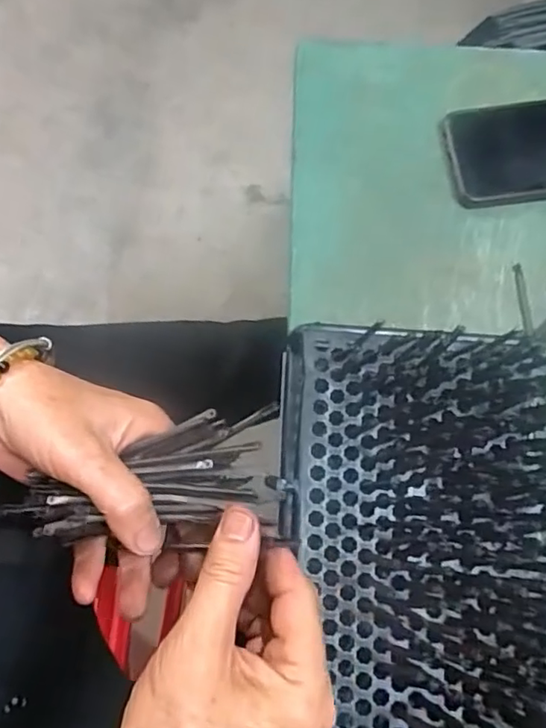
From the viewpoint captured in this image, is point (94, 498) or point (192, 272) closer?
point (94, 498)

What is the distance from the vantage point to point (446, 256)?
43.1 centimetres

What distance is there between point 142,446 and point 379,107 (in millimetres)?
331

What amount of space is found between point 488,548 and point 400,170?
0.901ft

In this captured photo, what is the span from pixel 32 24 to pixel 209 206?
58.1 centimetres

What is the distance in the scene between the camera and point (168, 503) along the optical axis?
0.853 ft

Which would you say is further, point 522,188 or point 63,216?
point 63,216

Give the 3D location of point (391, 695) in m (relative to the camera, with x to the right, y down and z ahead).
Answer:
(0.055, 0.162, 0.290)

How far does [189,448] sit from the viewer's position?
0.263 m

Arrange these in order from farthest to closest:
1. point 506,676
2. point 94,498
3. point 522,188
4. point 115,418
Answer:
point 522,188
point 506,676
point 115,418
point 94,498

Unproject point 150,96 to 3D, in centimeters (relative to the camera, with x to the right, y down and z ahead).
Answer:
(-26.1, -55.4, 117.3)

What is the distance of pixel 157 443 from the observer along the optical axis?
0.266 meters

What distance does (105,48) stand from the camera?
1167 mm

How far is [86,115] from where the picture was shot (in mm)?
1145

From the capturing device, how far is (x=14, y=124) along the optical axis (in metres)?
1.123

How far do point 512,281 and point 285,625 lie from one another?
316 millimetres

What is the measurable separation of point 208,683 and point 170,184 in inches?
40.34

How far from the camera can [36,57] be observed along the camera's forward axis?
1.159 meters

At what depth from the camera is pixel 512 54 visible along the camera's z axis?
485 millimetres

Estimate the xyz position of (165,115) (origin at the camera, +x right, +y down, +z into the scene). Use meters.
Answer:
(-0.228, -0.512, 1.173)

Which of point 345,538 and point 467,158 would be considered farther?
point 467,158

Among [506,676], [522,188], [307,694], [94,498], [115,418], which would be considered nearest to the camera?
[307,694]

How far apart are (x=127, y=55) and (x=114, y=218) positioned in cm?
37.1
